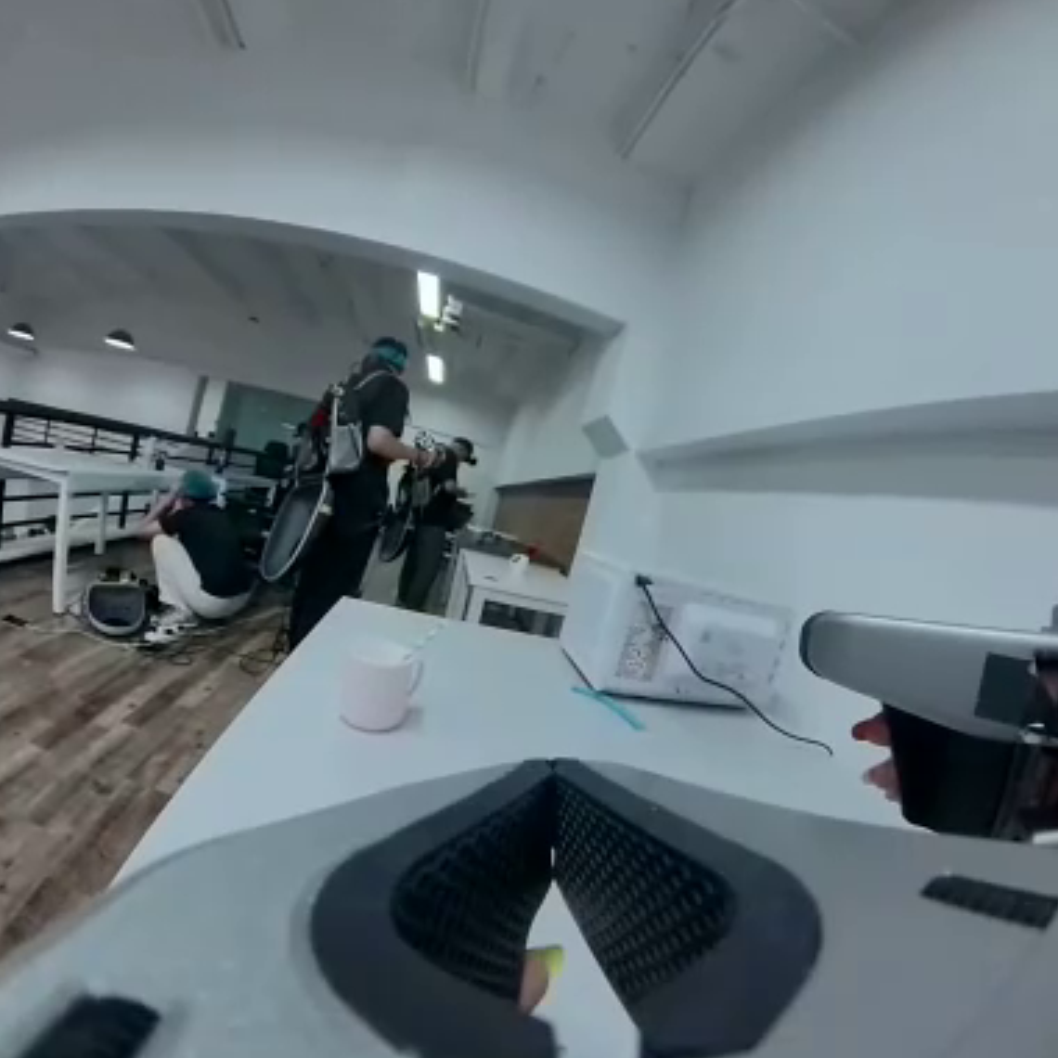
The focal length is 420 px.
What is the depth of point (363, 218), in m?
1.593
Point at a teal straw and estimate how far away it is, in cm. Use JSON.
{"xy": [602, 705], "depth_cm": 74.6}
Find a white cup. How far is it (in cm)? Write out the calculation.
Position in the image: (382, 680)
Edges: (340, 676), (414, 693)
Size in the image = √((414 - 340)² + (693 - 676)²) = 76 px
True size ≈ 9.1 cm
Distance from the camera = focal length × true size / size in the image = 420 × 9.1 / 76 = 50.3 cm
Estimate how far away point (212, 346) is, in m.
4.393
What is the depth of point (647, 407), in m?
1.931
